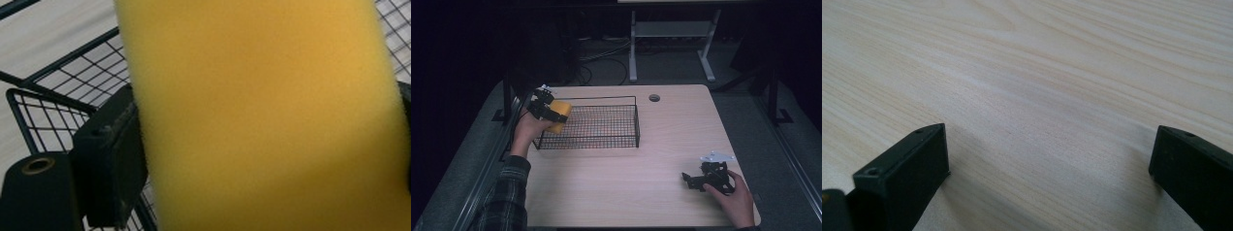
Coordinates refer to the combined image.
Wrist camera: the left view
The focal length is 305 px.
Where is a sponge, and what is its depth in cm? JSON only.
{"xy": [266, 90], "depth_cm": 7.6}
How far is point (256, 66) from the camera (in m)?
0.08
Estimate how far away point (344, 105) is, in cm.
7.8
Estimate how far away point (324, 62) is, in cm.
7.8
